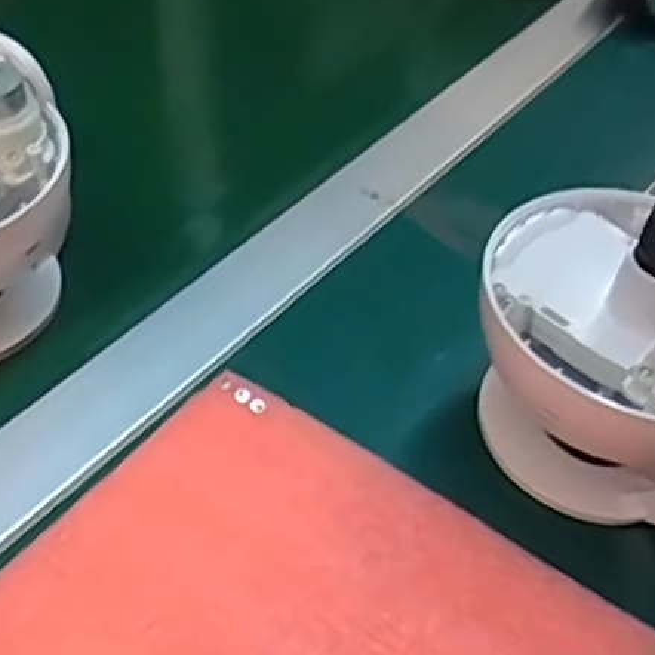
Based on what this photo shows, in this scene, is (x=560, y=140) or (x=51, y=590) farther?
(x=560, y=140)

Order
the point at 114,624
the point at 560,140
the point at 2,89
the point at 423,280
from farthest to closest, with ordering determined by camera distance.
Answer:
the point at 560,140 → the point at 423,280 → the point at 2,89 → the point at 114,624

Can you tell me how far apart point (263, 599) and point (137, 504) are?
0.057 meters

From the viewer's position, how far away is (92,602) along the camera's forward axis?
304mm

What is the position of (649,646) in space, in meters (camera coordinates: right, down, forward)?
(0.106, 0.105, 0.311)

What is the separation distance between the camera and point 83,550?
0.318m

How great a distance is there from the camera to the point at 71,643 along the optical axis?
29.4cm

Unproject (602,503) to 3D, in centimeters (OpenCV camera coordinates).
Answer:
(10.3, 6.6, 35.5)

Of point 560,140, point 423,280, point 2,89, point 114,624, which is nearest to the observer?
point 114,624

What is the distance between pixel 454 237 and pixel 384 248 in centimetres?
3.4

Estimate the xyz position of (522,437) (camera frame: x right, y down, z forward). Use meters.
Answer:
(0.075, 0.043, 0.367)

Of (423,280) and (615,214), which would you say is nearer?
(615,214)

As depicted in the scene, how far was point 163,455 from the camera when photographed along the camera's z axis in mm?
350

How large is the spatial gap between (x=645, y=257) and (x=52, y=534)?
221mm

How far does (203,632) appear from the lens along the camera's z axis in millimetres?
301

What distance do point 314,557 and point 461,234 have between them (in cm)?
19.8

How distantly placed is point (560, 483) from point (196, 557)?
5.50 inches

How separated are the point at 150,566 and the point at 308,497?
0.061 m

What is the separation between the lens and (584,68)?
599 mm

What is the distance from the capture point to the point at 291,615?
12.11 inches

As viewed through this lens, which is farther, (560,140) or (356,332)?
(560,140)

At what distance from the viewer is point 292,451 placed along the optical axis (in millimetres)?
353

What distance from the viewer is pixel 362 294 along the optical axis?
46.3cm
